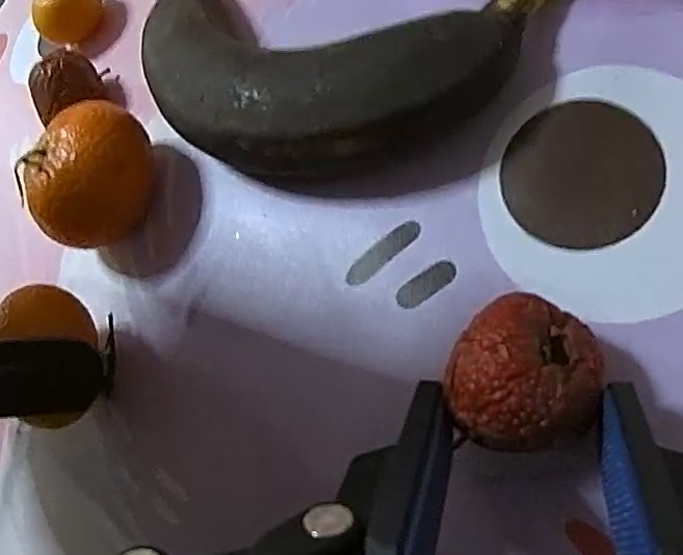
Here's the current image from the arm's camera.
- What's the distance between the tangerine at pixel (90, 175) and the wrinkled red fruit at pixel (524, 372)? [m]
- ~0.130m
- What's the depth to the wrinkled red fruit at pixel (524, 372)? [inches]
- 4.4in or so.
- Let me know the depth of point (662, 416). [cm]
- That's 12.0cm.
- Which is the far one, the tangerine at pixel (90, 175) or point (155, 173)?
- Looks like point (155, 173).
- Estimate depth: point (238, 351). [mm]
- Its depth is about 169mm.
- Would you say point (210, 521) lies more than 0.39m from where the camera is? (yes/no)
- No.
